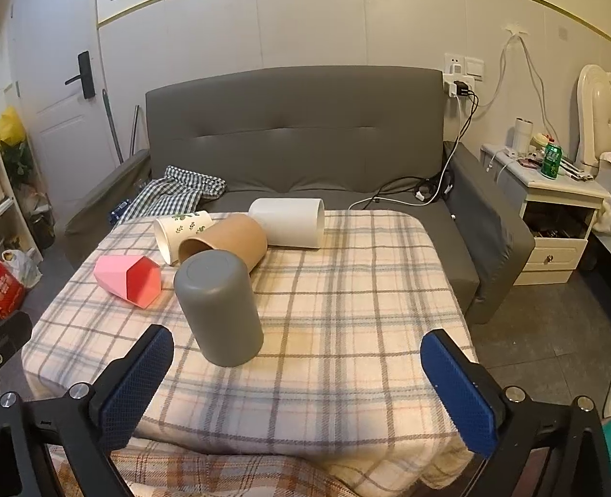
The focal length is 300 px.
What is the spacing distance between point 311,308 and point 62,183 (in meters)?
1.943

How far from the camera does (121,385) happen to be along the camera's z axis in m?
0.066

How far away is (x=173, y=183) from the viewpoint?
1020 millimetres

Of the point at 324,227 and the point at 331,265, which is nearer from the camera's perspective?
the point at 331,265

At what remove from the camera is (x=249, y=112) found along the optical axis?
0.972 meters

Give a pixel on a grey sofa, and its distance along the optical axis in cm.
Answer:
(298,131), 98.0 cm

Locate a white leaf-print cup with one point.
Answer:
(181, 232)

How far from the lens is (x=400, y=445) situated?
20.0cm

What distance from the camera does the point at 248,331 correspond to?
0.264 metres

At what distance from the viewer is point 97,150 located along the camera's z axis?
124.8 centimetres

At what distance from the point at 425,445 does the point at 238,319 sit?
20.0 cm

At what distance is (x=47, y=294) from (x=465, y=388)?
68.66 inches

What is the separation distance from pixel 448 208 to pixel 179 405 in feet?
3.118

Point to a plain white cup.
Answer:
(288, 222)

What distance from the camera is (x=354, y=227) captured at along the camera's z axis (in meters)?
0.476

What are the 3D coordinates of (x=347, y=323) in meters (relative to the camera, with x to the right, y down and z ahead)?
(0.046, 0.082, 0.316)

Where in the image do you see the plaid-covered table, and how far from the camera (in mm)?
(346,304), 340 mm

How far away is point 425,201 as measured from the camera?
0.943 metres

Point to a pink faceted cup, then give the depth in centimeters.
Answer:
[127, 281], 31.1 centimeters

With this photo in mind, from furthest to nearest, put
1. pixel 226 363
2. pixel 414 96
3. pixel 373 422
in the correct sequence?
pixel 414 96, pixel 226 363, pixel 373 422

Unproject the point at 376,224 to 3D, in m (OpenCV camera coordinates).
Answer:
(0.117, -0.039, 0.478)

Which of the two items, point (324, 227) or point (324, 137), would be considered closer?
point (324, 227)

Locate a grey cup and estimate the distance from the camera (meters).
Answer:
[217,307], 0.232 meters
